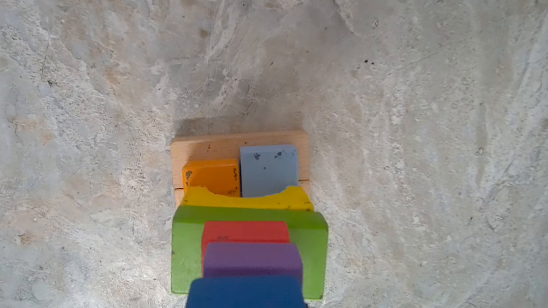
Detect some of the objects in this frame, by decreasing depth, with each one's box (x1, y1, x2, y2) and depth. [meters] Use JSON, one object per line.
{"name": "wooden block", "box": [170, 130, 311, 189], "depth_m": 0.189}
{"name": "orange block", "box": [183, 158, 241, 197], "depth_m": 0.176}
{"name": "yellow block", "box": [180, 186, 314, 212], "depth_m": 0.157}
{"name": "green block", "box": [171, 205, 328, 299], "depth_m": 0.134}
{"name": "red block", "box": [202, 221, 290, 264], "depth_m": 0.125}
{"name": "purple block", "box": [203, 242, 303, 285], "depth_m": 0.110}

